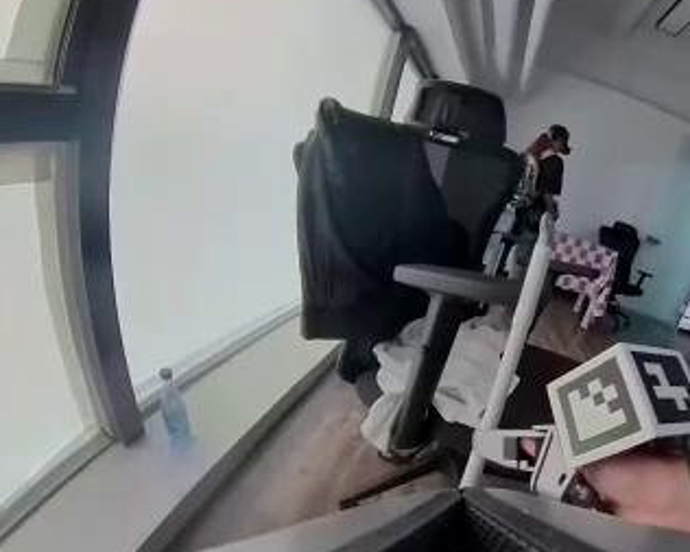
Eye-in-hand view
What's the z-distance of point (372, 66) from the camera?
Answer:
71.2 in
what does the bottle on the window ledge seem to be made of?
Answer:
clear plastic
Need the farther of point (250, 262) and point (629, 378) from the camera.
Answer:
point (250, 262)
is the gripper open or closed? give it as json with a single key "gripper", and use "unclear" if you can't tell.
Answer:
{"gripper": "unclear"}
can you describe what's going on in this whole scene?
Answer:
it's an indoor room with big frosted-looking windows along the left and a black office chair in the middle with a dark garment draped over it. a person in a dark cap stands in the background near a table with a pink and white checkered cover. at the lower right there's a hand by a cube with black and white marker patterns.
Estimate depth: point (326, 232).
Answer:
28.5 in
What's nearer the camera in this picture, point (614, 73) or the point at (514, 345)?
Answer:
the point at (514, 345)
